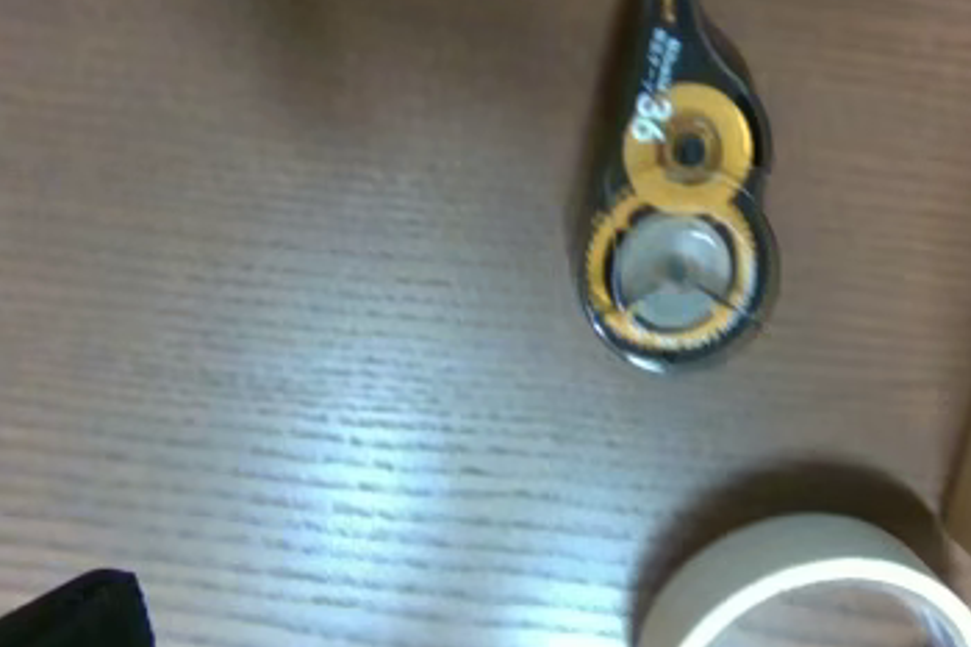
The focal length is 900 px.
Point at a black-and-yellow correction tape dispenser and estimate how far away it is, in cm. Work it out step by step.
Position in the image: (681, 254)
Opposite edges: (603, 145), (767, 145)
Size in pixels = 767 - 603 = 164 px
Actual size ~ 3.6 cm
Distance from the camera = focal length * actual size / size in pixels = 900 * 3.6 / 164 = 19.8 cm
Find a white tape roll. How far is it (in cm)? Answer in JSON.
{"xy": [811, 551], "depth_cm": 21.9}
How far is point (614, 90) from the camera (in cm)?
20.7
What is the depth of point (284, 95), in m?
0.200
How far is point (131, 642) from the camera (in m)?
0.096
